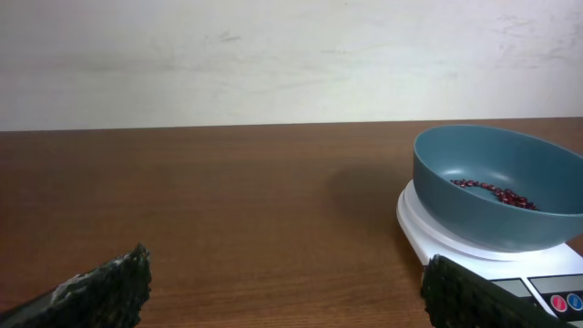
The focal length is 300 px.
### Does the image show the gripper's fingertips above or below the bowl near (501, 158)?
below

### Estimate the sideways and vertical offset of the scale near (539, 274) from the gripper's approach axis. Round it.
right: 23cm / down: 14cm

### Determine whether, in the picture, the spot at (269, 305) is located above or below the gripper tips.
below

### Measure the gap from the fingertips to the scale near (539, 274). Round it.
30cm

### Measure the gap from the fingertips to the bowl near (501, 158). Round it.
37cm

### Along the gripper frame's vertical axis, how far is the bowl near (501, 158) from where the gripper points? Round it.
down: 8cm

